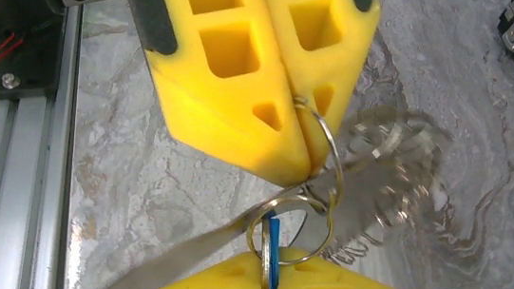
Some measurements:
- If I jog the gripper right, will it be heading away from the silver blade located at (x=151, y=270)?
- Yes
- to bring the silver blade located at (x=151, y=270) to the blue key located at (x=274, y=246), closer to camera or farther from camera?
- Closer
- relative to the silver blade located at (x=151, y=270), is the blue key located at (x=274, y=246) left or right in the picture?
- Right
